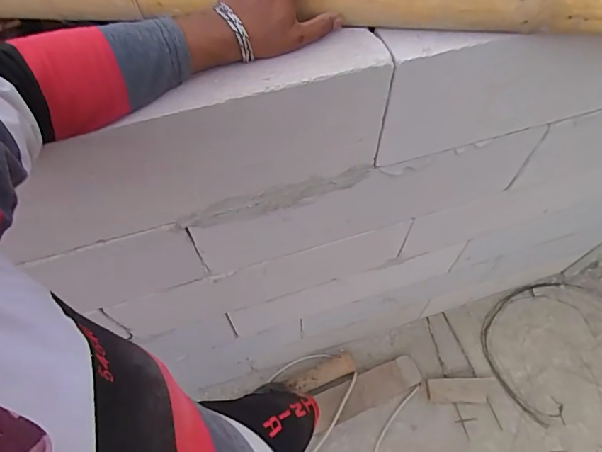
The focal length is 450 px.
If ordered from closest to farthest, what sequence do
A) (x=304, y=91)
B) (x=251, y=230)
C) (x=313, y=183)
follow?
(x=304, y=91), (x=313, y=183), (x=251, y=230)

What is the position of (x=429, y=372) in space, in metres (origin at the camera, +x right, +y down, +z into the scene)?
(0.417, 0.475, 1.447)

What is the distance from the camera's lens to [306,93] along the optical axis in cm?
48.4

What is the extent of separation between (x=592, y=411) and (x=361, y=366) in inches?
28.20

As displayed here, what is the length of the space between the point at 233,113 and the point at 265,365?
3.581ft

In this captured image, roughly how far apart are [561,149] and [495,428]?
953 millimetres

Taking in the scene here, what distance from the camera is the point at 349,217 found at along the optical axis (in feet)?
2.488

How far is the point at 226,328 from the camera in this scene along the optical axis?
1.016 meters

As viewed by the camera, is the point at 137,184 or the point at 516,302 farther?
the point at 516,302

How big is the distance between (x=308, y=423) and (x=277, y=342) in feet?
1.216

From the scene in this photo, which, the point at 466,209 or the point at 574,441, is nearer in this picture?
the point at 466,209

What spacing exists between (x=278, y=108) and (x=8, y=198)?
0.273 m

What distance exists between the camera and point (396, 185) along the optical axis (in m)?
0.714

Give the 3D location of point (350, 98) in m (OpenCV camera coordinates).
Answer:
(0.057, -0.147, 0.513)

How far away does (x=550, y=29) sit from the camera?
485 millimetres

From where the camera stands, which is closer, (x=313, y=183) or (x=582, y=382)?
(x=313, y=183)

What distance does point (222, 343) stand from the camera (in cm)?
108.9

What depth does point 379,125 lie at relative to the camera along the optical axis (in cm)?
58.0

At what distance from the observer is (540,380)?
1.417 meters

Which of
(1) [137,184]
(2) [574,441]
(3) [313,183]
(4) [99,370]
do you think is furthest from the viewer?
(2) [574,441]

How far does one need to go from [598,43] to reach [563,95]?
87 mm

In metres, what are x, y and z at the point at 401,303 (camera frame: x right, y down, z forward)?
(0.291, 0.225, 1.295)

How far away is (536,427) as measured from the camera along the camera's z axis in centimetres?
136.3
